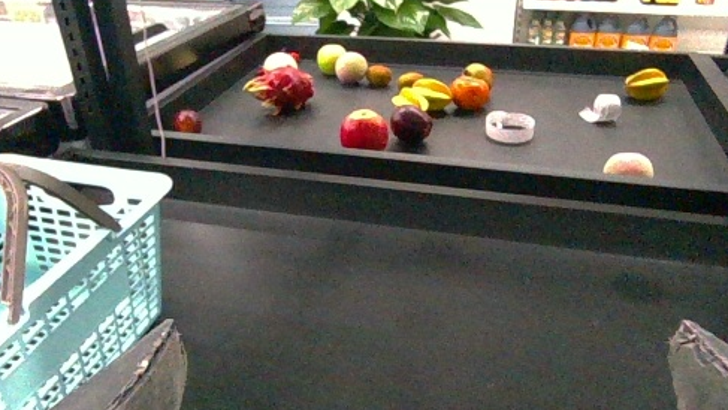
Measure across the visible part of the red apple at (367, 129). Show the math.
True span ≈ 8.9 cm
Endpoints: (341, 129), (387, 129)
Span in the image = 387 − 341 = 46 px
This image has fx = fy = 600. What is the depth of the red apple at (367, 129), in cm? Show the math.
Depth = focal length × true span ÷ span in the image = 600 × 8.9 ÷ 46 = 116.1 cm
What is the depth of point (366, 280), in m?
0.831
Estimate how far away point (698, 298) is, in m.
0.791
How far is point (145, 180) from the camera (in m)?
0.612
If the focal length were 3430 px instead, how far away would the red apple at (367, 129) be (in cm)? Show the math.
Depth = focal length × true span ÷ span in the image = 3430 × 8.9 ÷ 46 = 663.6 cm
